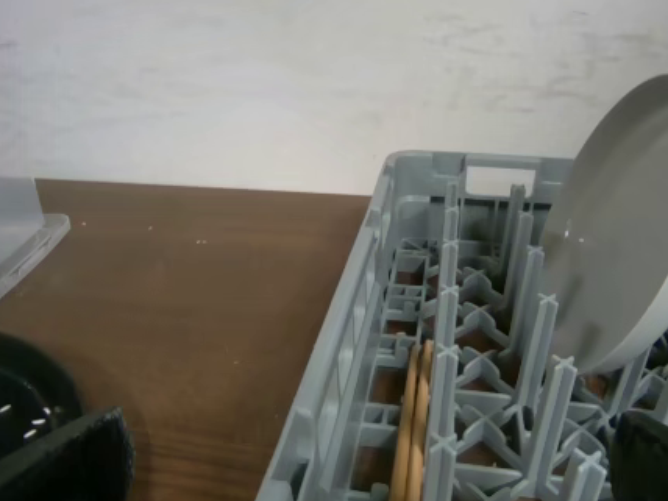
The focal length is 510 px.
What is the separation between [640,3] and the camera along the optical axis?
49.4cm

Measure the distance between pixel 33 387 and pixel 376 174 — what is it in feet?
1.387

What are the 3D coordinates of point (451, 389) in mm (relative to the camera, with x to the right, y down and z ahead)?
(60, 70, 252)

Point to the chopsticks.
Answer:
[411,436]

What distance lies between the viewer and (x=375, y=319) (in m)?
0.341

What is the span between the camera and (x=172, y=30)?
59.6 cm

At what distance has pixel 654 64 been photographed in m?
0.517

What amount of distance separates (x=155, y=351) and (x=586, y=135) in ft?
1.660

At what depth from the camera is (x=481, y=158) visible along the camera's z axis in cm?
47.1

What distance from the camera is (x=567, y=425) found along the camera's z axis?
0.959 feet

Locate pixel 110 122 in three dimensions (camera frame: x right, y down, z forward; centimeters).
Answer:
(-28.4, -16.4, 66.5)

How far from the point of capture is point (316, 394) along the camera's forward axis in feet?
0.696

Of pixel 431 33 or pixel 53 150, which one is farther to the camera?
pixel 53 150

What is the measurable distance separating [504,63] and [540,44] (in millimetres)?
41

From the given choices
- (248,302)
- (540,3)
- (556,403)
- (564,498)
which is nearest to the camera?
(564,498)

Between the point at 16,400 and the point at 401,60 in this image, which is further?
the point at 401,60

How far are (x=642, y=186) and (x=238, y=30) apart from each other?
1.512ft

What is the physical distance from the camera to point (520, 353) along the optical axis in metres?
0.356
